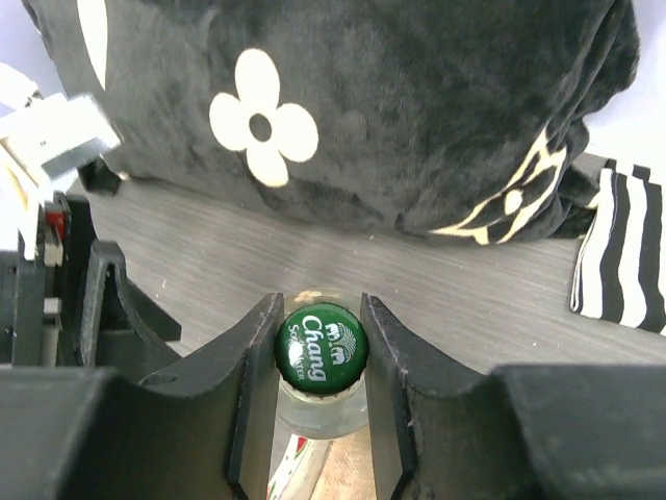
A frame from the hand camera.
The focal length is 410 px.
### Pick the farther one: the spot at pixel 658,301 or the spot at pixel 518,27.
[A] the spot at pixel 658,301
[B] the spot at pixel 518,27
[A]

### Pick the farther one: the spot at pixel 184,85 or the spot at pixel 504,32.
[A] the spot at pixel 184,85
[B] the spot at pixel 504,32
[A]

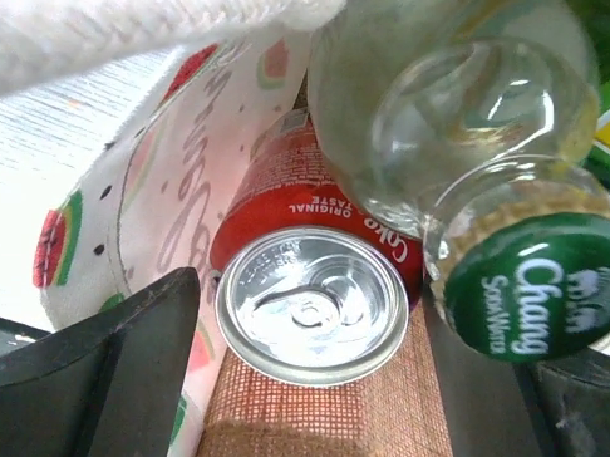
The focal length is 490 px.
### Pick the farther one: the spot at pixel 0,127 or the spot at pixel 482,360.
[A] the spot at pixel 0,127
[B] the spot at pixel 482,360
[A]

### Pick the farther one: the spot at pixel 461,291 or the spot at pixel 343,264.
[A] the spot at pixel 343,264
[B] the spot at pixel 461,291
[A]

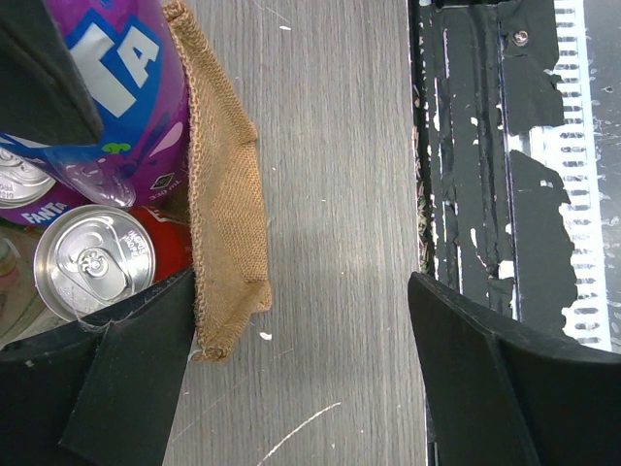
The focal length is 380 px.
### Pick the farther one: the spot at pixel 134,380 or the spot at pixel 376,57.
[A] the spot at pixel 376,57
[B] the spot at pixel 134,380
[A]

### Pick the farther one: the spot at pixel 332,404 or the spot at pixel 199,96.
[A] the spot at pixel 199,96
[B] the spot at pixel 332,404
[B]

